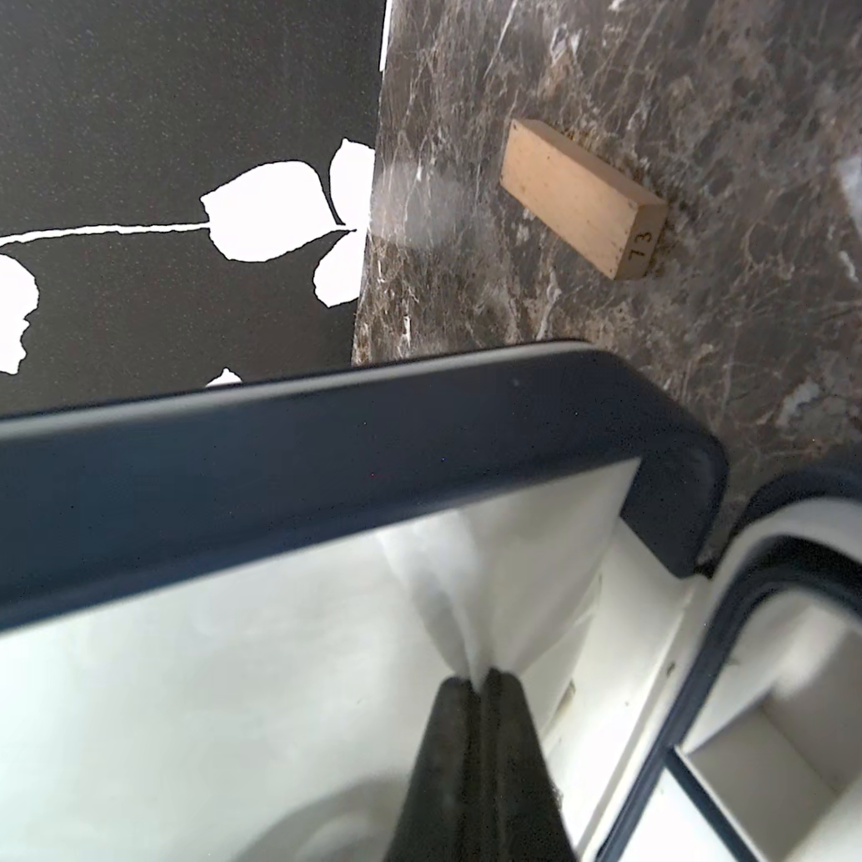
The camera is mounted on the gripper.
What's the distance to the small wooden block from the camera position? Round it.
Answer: 0.18m.
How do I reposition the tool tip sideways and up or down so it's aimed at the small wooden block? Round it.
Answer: Right by 0.04m and up by 0.05m.
